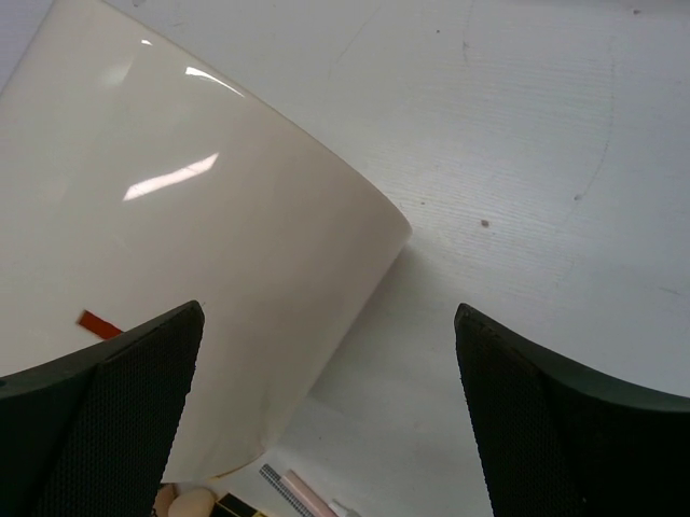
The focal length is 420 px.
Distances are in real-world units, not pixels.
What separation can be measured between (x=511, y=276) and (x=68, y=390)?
0.33 m

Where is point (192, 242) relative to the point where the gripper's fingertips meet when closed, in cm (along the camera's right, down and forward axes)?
(-5.8, -2.6, 2.9)

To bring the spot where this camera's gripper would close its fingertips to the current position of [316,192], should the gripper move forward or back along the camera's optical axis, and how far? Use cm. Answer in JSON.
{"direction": "forward", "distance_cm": 4.2}

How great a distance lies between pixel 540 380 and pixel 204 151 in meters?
0.14

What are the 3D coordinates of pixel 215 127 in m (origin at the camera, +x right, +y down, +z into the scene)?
(-0.051, -0.054, 0.165)

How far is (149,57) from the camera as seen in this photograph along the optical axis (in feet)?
0.52

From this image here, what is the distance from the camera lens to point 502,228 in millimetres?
352

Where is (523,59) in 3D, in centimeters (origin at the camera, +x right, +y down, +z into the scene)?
(15.3, -17.6, 35.9)

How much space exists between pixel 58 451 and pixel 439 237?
1.069 ft

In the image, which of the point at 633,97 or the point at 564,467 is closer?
the point at 564,467

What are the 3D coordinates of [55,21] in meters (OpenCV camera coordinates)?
(-0.119, -0.100, 0.172)

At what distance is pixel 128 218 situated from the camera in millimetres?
170

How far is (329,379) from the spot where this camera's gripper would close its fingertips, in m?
0.25

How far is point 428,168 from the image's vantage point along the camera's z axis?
37.4 centimetres

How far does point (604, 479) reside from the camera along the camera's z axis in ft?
0.21

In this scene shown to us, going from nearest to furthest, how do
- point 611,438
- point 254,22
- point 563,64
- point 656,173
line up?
point 611,438, point 656,173, point 563,64, point 254,22

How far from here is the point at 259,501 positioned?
1.293 ft

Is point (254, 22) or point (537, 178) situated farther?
point (254, 22)

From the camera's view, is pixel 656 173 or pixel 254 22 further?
pixel 254 22

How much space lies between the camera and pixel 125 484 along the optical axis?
0.319ft

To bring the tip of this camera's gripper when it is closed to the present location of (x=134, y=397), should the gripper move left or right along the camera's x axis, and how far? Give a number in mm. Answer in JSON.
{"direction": "left", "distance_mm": 45}

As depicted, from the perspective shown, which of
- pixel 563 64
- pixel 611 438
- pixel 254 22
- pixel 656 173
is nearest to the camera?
pixel 611 438

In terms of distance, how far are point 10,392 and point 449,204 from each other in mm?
338

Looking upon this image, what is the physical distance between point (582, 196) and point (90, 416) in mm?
360

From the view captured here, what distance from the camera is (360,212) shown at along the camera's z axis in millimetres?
214

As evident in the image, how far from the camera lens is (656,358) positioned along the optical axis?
31.3 cm

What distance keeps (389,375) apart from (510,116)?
245 mm
